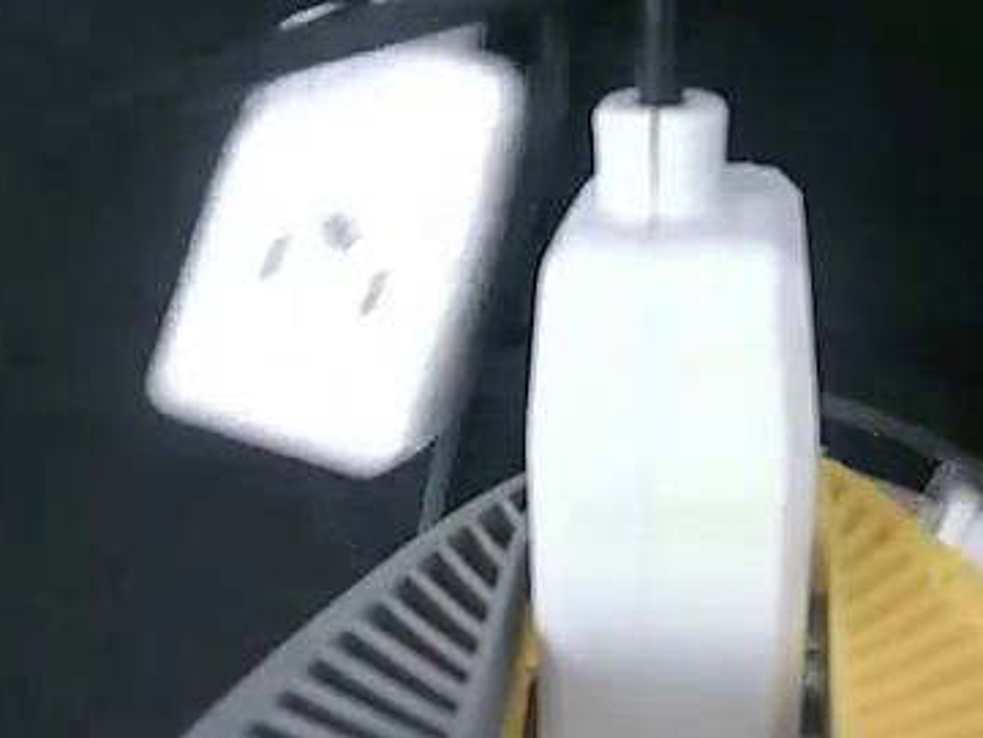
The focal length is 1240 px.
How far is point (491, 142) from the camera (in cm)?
13.7
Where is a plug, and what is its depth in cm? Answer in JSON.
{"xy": [314, 333], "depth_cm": 13.7}
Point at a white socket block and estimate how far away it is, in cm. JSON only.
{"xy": [673, 442], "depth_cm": 10.5}
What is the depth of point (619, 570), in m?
0.107
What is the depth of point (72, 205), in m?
0.160
